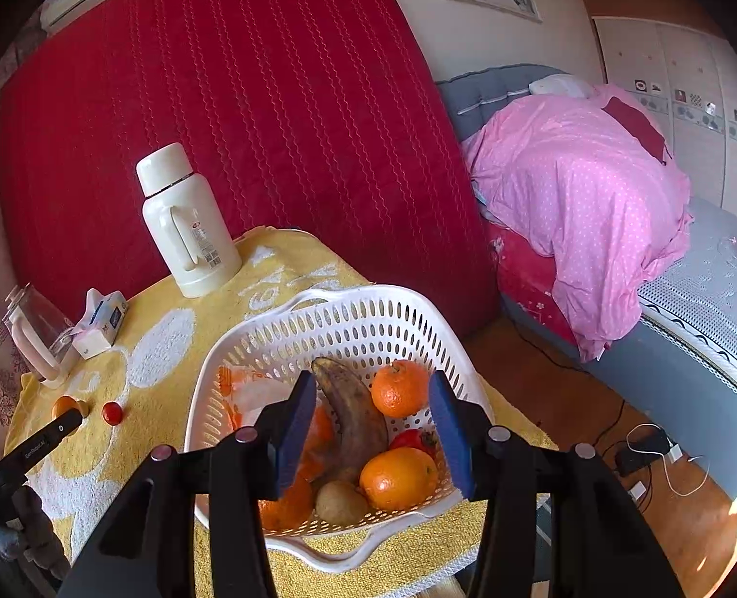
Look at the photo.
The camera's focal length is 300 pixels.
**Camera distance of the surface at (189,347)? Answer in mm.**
325 mm

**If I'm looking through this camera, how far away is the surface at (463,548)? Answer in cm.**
11.9 cm

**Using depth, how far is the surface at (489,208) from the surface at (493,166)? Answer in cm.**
18.4 cm

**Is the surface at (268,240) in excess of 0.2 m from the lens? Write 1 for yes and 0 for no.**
1

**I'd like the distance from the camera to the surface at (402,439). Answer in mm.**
169 mm

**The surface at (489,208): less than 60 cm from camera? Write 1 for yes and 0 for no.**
0

